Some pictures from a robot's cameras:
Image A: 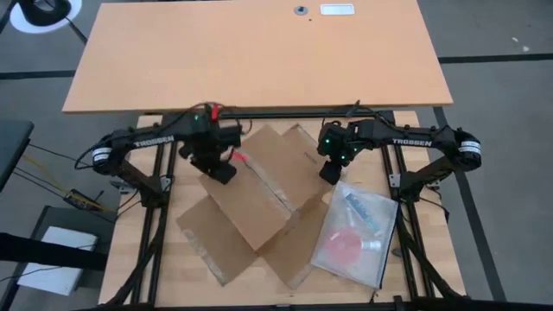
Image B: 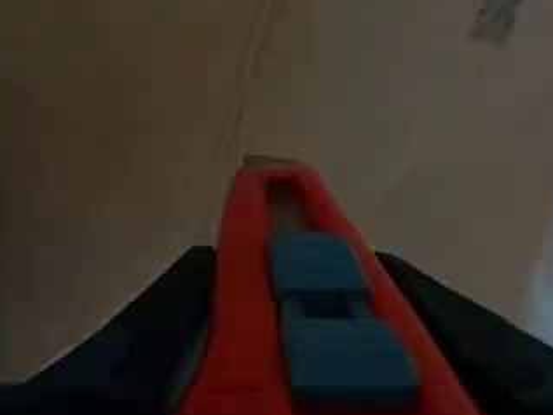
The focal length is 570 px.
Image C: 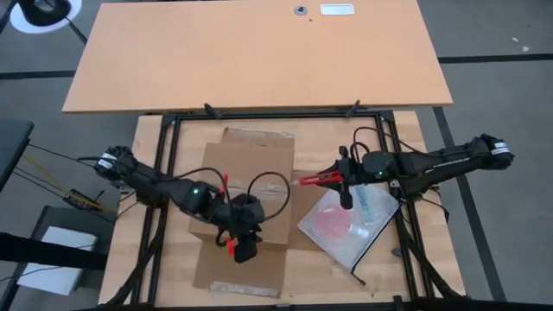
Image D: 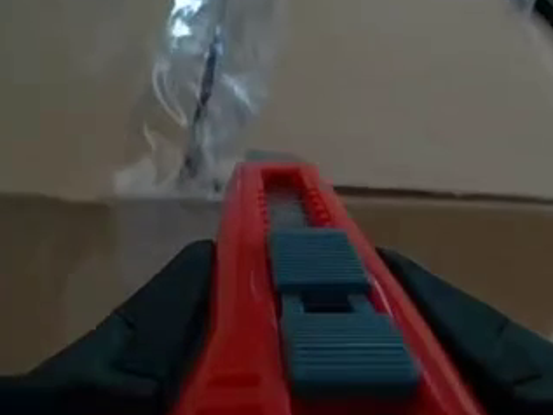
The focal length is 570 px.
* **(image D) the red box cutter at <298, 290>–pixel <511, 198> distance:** 13.3 cm
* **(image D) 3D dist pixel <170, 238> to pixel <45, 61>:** 10.1 cm
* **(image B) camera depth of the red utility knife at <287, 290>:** 7.7 cm
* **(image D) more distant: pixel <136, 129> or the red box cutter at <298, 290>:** pixel <136, 129>
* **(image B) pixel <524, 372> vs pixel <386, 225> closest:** pixel <524, 372>
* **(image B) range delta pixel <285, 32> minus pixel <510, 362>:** 14.6 cm
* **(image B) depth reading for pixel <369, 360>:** 6.6 cm
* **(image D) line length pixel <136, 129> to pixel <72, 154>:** 2.5 cm
